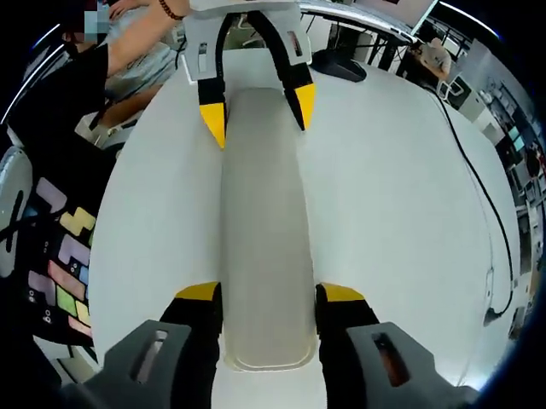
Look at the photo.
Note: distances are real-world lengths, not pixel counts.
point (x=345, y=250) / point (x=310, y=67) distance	28.7 centimetres
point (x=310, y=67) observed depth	23.4 centimetres
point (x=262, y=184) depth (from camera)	11.6 centimetres
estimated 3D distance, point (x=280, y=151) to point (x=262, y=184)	3.1 centimetres
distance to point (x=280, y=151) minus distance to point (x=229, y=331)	4.6 centimetres
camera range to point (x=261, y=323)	8.4 centimetres
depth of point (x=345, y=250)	13.2 centimetres
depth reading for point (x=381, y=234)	13.5 centimetres
